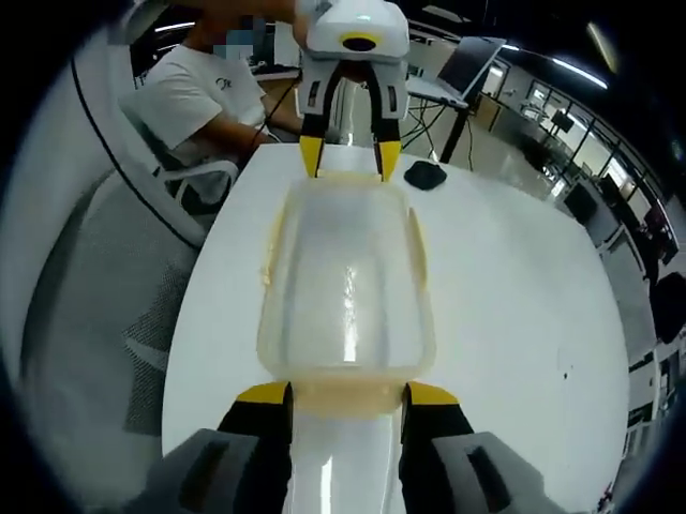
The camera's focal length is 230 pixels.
**Question:** How far is the spot at <360, 323> from me, looking through this camera? I need it in cm.
**Answer:** Its depth is about 18.1 cm.

**Question:** Estimate the real-world distance between the spot at <512, 362> and the spot at <360, 323>. I need it in cm.
**Answer:** Straight line: 24.0 cm.

**Question:** Between the spot at <442, 289> and the spot at <503, 412>, what's the distance? I need it in cm.
**Answer:** Just about 19.4 cm.

**Question:** Is the spot at <493, 209> less than 55 cm out from the lens?
**Answer:** Yes

**Question:** The spot at <512, 362> is how far from the camera? I need it in cm.
**Answer:** The camera is 22.9 cm from the spot at <512, 362>.

